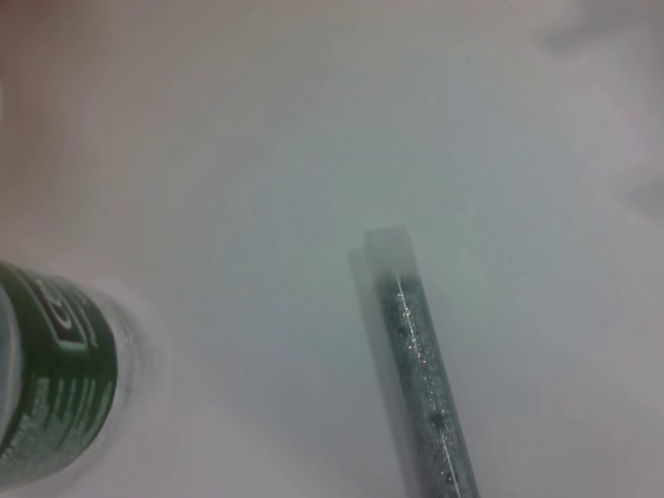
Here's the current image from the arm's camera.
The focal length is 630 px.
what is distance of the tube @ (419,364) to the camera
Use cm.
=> about 20.1 cm
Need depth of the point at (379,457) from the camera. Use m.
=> about 0.197 m
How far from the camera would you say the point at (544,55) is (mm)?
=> about 221 mm
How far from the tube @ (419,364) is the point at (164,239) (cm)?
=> about 9.4 cm
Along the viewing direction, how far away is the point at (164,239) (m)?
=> about 0.214 m
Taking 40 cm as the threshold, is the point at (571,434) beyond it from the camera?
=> no
